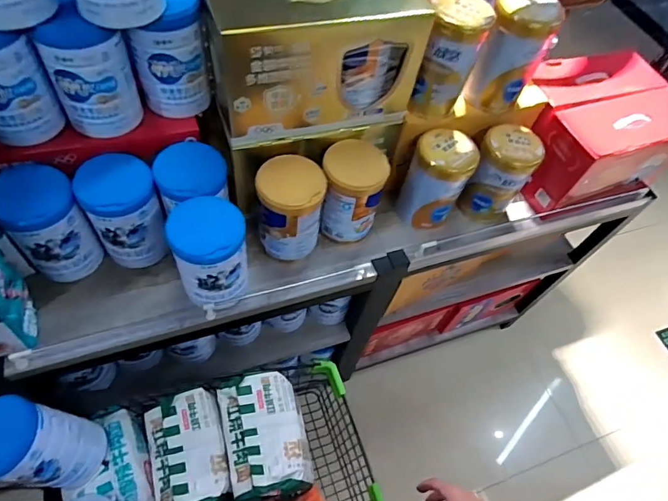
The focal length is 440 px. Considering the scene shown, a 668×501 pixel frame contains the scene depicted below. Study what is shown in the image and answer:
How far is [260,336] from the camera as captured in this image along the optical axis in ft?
3.957

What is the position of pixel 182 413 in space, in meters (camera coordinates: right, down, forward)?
(-0.298, 0.323, 0.846)

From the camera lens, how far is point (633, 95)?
1.019m

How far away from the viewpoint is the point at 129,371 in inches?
41.38

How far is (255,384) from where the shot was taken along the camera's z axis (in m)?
0.870

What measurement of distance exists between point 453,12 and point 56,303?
907 mm

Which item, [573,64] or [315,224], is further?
[573,64]

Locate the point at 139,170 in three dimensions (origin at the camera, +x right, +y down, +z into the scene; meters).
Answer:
(-0.343, -0.139, 0.788)

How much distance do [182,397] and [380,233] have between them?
0.551 metres

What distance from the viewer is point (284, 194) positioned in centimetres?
80.3

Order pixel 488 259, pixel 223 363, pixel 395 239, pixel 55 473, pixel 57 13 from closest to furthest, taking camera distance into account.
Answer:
pixel 57 13
pixel 55 473
pixel 395 239
pixel 223 363
pixel 488 259

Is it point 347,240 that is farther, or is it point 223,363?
point 223,363

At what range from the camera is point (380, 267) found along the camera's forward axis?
0.952m

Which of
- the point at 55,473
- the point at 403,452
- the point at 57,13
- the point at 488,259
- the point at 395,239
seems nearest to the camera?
the point at 57,13

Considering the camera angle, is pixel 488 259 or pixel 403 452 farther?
pixel 403 452

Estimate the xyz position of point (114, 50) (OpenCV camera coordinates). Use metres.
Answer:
(-0.341, -0.307, 0.705)

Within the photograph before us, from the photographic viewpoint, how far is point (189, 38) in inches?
29.37

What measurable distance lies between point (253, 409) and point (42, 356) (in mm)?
387

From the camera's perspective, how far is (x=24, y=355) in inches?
29.27

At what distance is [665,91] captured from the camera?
1.045 meters

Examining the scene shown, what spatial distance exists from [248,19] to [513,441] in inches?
69.58

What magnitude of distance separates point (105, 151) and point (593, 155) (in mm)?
945

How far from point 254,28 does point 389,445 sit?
145.7 cm
